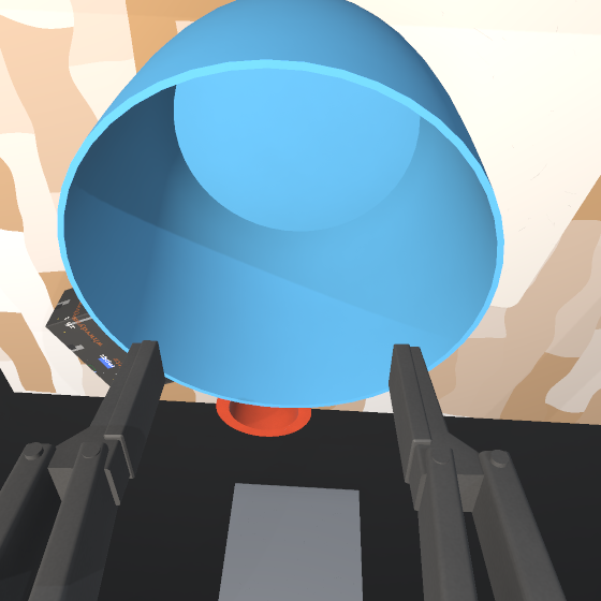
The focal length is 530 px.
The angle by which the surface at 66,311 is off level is 90 degrees.
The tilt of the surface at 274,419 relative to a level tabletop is 90 degrees.
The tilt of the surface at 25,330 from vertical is 90 degrees.
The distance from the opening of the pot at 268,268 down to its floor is 17 cm.
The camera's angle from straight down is 44 degrees.
